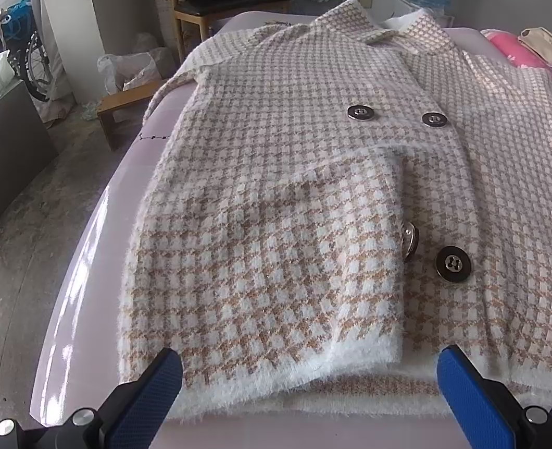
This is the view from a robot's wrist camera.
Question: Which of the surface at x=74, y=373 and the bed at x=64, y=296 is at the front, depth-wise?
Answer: the surface at x=74, y=373

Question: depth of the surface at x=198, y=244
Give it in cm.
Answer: roughly 21.9 cm

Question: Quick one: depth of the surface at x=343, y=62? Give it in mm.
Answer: roughly 393 mm

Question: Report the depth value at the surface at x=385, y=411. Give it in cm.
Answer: roughly 15.4 cm

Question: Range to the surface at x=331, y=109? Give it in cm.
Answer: roughly 31.2 cm

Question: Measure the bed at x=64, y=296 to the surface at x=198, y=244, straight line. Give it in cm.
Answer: roughly 13.8 cm

